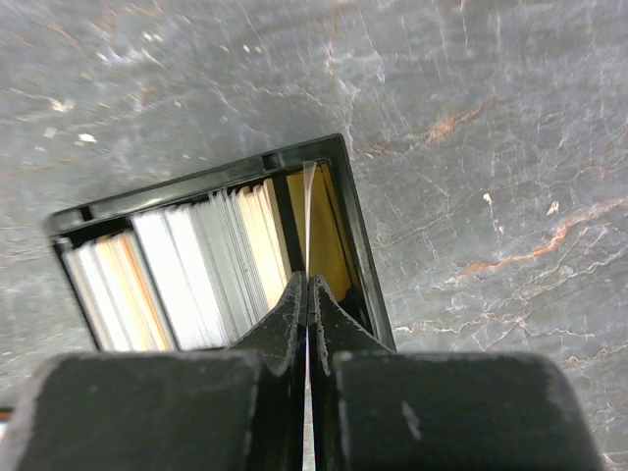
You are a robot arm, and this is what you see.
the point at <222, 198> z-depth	211 millimetres
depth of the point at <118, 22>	233 millimetres
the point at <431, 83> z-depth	245 millimetres
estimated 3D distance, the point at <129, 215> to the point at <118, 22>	133 millimetres
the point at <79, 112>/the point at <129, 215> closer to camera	the point at <129, 215>
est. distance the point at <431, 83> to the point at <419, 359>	247 millimetres
